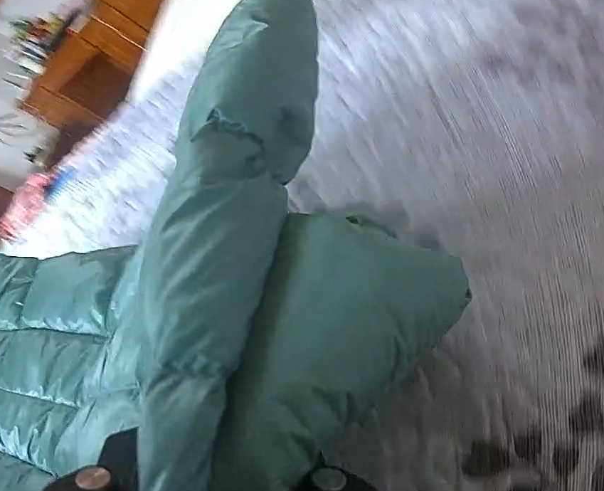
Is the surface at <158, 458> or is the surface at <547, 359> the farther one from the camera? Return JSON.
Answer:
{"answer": "surface at <547, 359>"}
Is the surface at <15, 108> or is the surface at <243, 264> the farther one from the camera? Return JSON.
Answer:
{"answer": "surface at <15, 108>"}
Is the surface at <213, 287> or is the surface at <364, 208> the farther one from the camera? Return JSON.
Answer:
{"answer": "surface at <364, 208>"}
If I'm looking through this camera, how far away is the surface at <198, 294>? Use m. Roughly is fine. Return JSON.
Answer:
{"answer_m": 0.09}
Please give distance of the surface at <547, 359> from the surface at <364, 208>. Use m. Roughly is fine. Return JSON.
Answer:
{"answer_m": 0.19}
